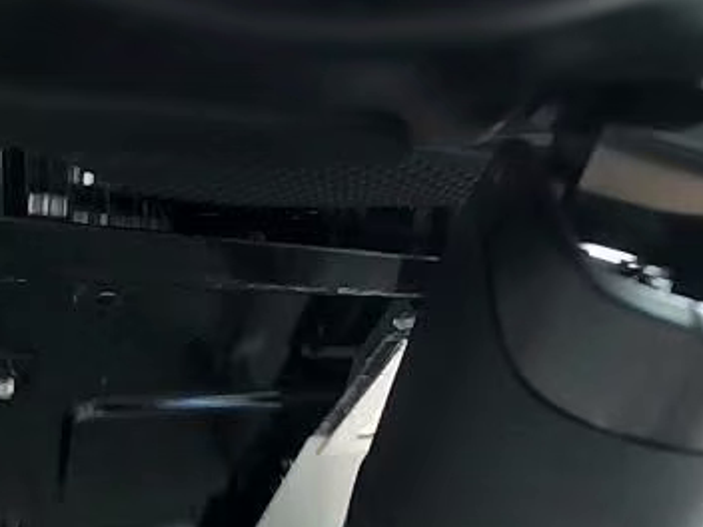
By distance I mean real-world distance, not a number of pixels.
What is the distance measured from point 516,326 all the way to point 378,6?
0.114ft

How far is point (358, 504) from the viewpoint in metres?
0.089

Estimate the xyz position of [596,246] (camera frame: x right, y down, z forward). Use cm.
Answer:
(2.6, -0.2, 6.5)

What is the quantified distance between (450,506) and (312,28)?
57 millimetres

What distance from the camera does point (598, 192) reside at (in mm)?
62

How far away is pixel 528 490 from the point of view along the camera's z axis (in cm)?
6.9

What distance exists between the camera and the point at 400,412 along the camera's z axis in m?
0.082

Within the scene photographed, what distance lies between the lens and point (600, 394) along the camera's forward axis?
6.3cm

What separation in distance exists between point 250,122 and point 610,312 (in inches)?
1.60

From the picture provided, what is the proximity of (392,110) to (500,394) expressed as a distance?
3.4 centimetres

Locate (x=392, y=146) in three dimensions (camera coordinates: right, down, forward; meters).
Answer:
(0.004, -0.012, 0.066)

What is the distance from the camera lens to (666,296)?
0.060 meters

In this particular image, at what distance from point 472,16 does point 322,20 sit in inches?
0.51

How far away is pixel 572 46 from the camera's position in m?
0.055

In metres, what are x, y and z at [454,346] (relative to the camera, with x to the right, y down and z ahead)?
(0.013, 0.010, 0.073)

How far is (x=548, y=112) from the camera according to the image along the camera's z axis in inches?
2.40

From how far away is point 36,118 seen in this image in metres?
0.058
